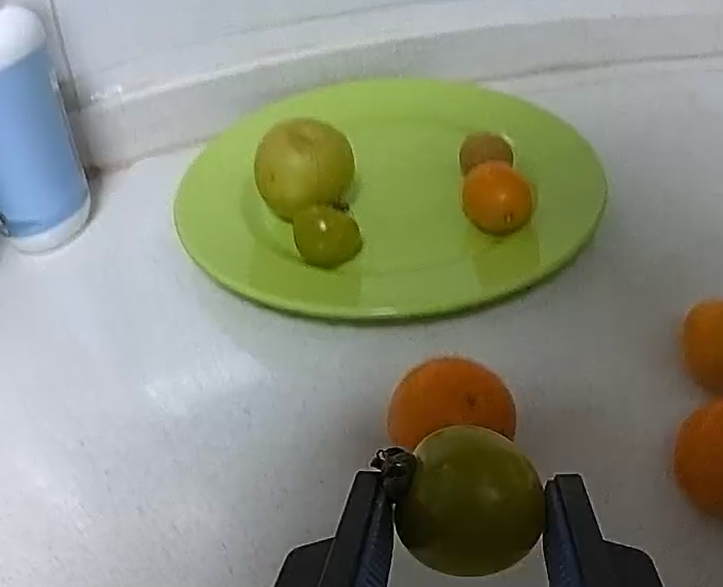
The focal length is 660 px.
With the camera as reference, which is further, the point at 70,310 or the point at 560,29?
the point at 560,29

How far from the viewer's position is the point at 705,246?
0.30 meters

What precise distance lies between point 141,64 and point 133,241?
12.6cm

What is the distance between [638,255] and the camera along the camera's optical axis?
297 millimetres

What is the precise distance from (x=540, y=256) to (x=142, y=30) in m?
0.28

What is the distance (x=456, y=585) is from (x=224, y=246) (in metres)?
0.18

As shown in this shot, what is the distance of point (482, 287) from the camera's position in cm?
26.2

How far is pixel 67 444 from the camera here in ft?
0.79

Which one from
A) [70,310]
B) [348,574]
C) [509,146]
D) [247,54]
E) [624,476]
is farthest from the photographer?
[247,54]

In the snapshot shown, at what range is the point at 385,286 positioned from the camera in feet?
0.90

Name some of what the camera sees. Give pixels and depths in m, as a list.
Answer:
- dark stalk [394, 468]: 0.115 m
- small brown round fruit [486, 152]: 0.324 m
- round lime-green plastic plate [550, 243]: 0.283 m
- large yellow-green apple [305, 163]: 0.297 m
- small green tomato-like fruit [326, 234]: 0.284 m
- held fruit [451, 397]: 0.199 m

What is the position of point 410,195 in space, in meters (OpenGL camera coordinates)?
(0.025, 0.051, -0.339)

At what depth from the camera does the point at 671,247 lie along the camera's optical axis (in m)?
0.30

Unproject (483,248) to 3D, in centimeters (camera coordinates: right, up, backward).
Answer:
(5.6, 2.1, -29.8)

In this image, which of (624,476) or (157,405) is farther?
(157,405)

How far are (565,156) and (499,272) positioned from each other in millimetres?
107

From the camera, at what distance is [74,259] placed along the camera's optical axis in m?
0.34

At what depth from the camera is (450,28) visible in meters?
0.43
